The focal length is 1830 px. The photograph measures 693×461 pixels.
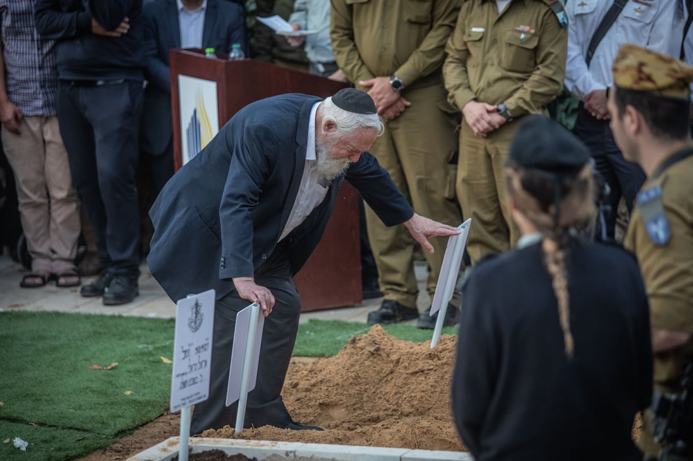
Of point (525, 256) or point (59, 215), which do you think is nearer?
point (525, 256)

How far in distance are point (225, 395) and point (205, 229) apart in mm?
809

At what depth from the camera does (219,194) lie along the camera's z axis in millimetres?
8653

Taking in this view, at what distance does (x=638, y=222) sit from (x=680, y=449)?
0.66 m

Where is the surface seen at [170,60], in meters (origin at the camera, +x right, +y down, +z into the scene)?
(-1.29, -1.25, 13.44)

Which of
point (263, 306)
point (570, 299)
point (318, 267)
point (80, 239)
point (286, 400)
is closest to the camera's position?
point (570, 299)

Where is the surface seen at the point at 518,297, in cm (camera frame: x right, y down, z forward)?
(40, 16, 428)

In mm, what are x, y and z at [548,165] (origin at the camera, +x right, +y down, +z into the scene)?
(483, -156, 4400)

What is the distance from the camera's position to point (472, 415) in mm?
4444

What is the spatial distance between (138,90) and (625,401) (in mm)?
10254

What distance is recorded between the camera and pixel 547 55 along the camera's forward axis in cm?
1171

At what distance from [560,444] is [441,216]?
8589 millimetres

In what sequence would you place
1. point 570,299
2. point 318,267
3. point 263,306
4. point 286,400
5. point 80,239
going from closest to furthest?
point 570,299 → point 263,306 → point 286,400 → point 318,267 → point 80,239

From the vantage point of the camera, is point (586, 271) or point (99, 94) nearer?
point (586, 271)

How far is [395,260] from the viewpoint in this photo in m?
13.1

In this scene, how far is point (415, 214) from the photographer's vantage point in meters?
9.20

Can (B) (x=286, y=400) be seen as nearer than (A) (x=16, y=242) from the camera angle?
Yes

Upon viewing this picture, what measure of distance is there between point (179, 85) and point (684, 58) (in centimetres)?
367

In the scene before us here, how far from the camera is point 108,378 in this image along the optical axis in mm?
10847

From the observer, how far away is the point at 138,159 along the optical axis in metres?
16.0

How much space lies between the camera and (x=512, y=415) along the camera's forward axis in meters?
4.37

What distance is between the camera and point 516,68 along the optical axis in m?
11.8

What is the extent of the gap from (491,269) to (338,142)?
13.3 ft
